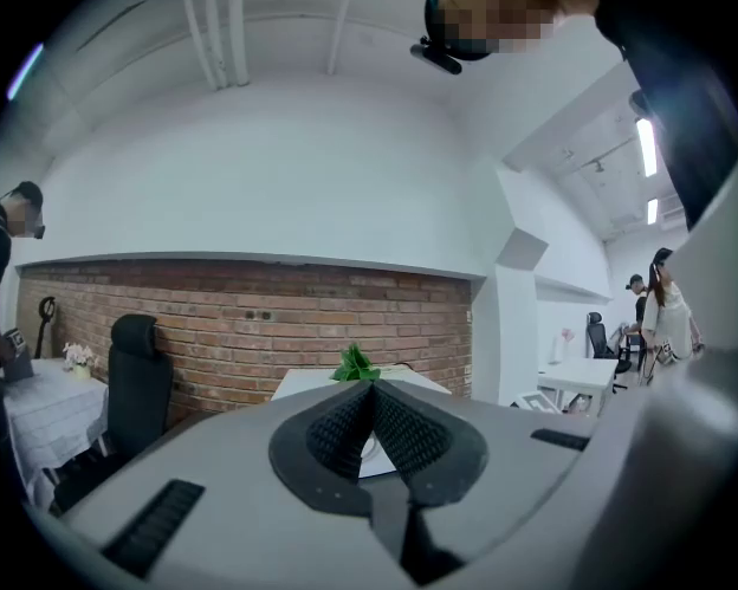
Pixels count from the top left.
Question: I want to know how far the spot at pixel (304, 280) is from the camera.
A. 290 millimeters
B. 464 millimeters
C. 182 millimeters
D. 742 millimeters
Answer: D

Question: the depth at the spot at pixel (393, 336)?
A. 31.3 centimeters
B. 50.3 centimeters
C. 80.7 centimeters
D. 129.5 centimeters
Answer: C

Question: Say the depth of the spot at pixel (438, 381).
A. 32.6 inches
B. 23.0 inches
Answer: A

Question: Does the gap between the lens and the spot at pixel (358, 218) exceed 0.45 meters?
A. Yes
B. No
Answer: A

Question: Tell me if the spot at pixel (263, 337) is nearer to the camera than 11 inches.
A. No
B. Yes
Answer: A

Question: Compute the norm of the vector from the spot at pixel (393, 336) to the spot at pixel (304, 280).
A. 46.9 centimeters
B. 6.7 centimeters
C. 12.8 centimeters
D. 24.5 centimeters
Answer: A

